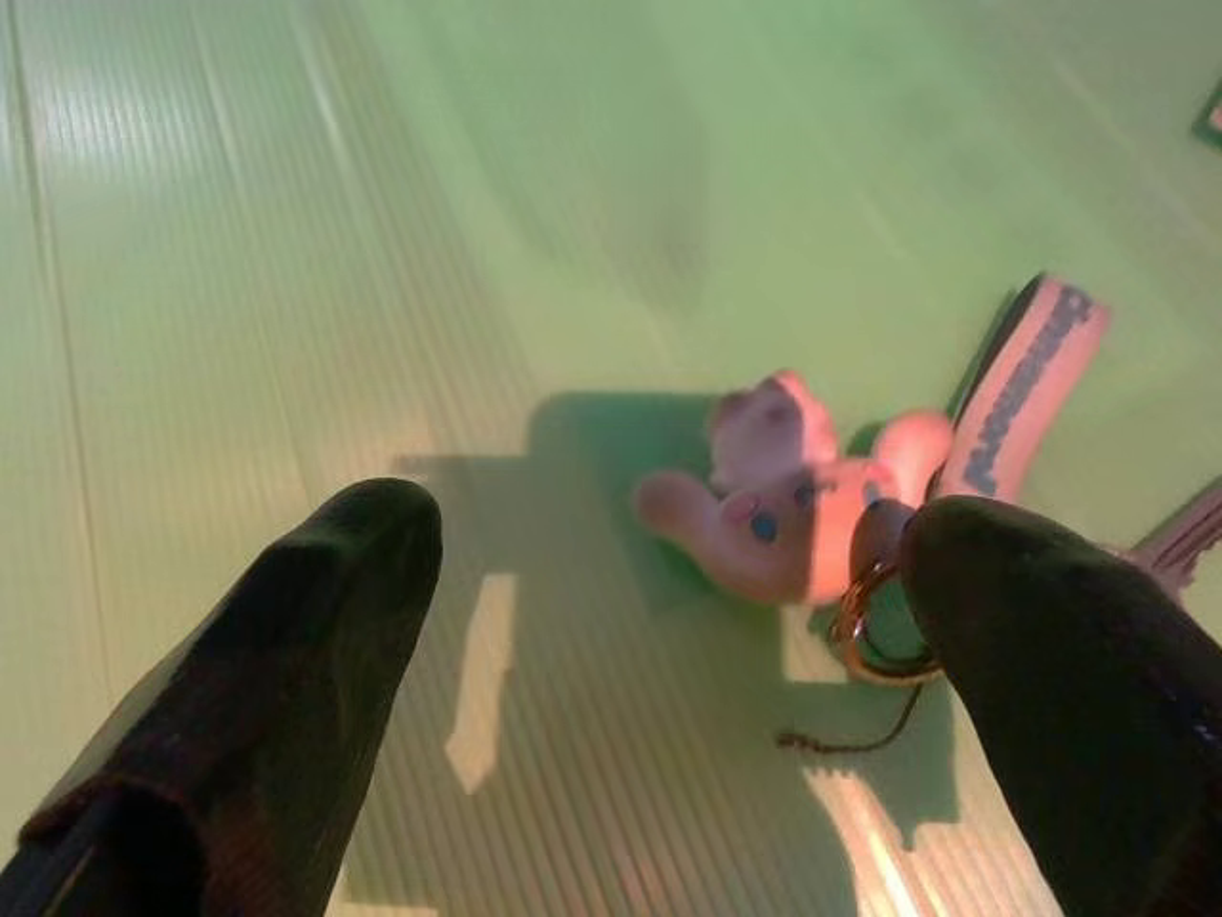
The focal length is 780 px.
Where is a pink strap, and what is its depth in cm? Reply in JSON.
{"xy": [1041, 362], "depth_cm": 15.0}
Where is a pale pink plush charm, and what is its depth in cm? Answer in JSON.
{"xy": [766, 530], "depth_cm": 13.1}
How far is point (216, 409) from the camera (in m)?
0.17
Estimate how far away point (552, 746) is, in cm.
14.0
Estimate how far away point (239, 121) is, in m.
0.20
